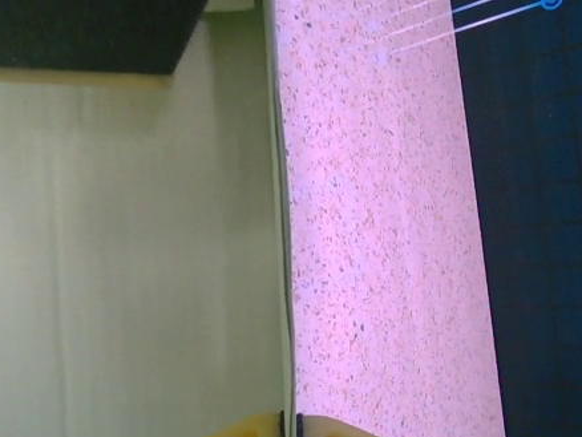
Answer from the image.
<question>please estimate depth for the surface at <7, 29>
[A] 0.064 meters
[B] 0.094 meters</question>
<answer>[A]</answer>
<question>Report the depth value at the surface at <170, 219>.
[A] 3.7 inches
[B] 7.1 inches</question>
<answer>[B]</answer>
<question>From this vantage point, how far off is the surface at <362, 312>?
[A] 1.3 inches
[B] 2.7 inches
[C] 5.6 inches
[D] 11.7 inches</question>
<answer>[D]</answer>
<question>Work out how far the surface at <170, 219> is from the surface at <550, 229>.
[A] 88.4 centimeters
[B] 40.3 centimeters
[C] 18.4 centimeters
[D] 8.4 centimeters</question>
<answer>[B]</answer>
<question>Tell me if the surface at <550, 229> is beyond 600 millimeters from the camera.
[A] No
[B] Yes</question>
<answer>[A]</answer>
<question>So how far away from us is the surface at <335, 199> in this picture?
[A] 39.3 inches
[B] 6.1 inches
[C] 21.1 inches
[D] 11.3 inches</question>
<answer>[D]</answer>
